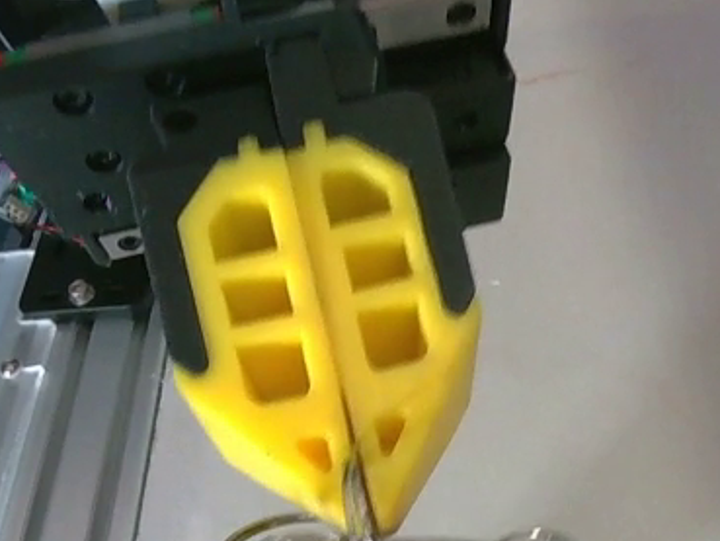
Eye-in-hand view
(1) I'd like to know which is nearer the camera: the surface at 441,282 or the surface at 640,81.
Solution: the surface at 441,282
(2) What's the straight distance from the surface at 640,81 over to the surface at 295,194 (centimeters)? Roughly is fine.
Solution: around 40 centimeters
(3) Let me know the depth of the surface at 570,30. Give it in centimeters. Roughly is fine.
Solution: around 51 centimeters
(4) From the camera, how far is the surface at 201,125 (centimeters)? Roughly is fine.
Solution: around 14 centimeters
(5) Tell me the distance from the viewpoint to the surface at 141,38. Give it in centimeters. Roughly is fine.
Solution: around 14 centimeters
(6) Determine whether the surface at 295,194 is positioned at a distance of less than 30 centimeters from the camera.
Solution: yep
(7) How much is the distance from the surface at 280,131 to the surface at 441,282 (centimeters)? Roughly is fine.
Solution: around 4 centimeters
